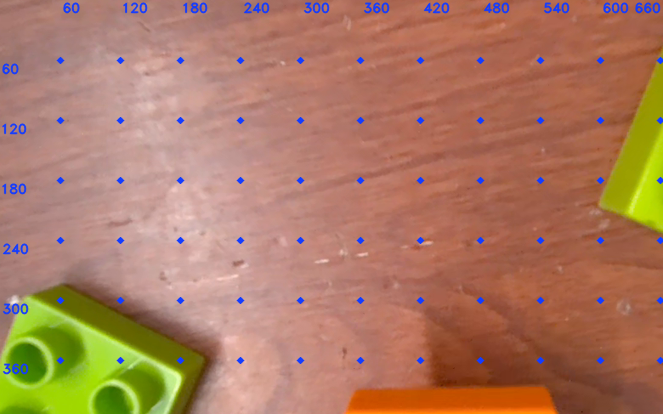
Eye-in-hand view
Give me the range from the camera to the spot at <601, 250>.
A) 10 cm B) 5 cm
A
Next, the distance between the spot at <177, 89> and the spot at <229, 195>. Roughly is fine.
2 cm
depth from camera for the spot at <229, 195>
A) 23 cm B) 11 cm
B
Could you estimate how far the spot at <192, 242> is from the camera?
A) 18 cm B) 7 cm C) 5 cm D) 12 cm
D
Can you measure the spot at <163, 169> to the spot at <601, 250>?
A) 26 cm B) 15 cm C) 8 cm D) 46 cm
C
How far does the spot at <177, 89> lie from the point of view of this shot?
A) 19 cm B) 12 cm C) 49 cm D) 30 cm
B
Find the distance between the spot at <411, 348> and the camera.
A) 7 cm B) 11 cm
B
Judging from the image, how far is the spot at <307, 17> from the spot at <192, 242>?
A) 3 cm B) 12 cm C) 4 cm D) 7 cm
C
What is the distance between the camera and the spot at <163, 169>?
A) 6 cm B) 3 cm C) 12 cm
C
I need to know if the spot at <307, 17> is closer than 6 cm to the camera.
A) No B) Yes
A
